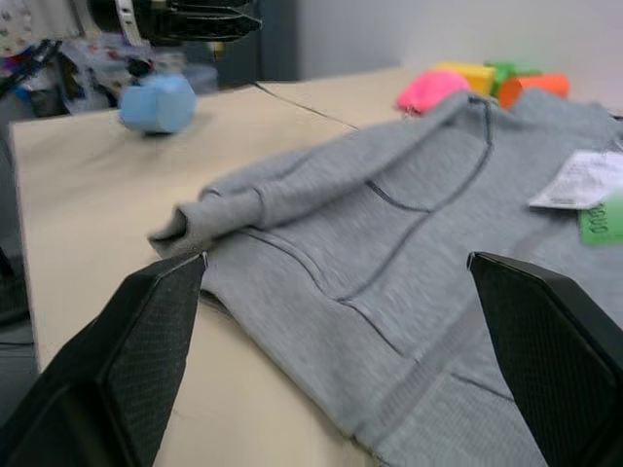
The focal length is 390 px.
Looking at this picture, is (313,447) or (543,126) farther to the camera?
(543,126)

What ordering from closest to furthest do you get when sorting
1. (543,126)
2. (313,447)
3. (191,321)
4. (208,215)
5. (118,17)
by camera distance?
(191,321)
(313,447)
(208,215)
(118,17)
(543,126)

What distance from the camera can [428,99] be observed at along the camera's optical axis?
1.823ft

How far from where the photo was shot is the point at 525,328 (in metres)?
0.077

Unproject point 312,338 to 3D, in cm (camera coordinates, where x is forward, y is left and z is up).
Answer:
(19.2, -0.3, -5.2)

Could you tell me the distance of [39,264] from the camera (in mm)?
275

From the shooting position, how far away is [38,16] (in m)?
0.312

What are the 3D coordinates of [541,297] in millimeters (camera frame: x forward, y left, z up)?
(71, -44, -12)

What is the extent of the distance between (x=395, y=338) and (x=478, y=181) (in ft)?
0.691

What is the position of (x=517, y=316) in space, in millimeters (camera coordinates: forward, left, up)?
(80, -44, -17)

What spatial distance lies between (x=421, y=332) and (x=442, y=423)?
47mm

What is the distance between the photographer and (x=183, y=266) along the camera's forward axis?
86mm

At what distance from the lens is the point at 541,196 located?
0.313m

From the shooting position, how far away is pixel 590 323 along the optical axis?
62mm

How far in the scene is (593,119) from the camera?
1.492ft

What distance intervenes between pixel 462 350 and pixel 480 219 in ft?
0.453

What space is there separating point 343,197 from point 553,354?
0.757 ft

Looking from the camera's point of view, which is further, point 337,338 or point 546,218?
point 546,218

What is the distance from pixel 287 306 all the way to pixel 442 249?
4.37 inches

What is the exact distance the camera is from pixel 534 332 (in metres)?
0.073

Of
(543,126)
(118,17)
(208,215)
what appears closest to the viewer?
(208,215)

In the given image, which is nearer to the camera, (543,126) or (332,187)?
(332,187)

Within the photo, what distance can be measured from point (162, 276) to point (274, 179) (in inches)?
8.33
